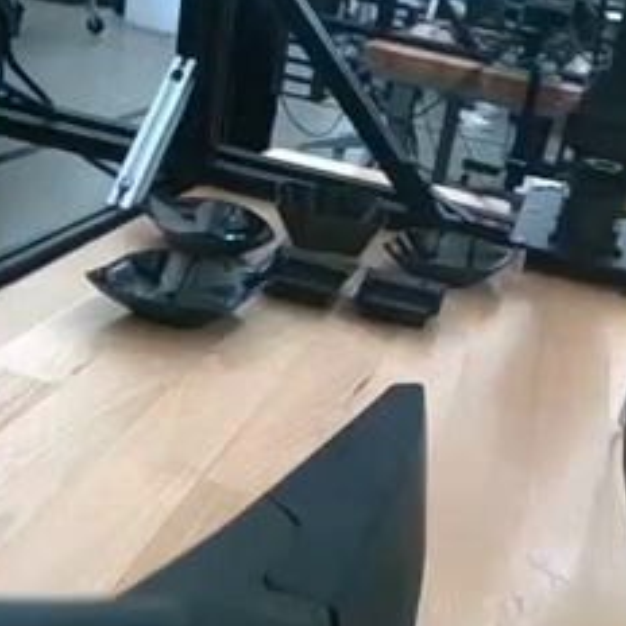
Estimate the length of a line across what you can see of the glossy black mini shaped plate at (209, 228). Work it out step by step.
True size: about 8.2 cm
Edges: (157, 226), (268, 226)
Apparent size = 268 - 157 = 111 px
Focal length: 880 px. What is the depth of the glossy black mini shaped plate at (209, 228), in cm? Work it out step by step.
Distance = focal length * true size / apparent size = 880 * 8.2 / 111 = 65.0 cm
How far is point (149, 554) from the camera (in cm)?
34.4
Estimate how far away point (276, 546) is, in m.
0.07
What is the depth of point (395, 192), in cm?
81.9
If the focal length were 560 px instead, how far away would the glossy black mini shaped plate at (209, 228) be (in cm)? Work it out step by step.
Distance = focal length * true size / apparent size = 560 * 8.2 / 111 = 41.4 cm
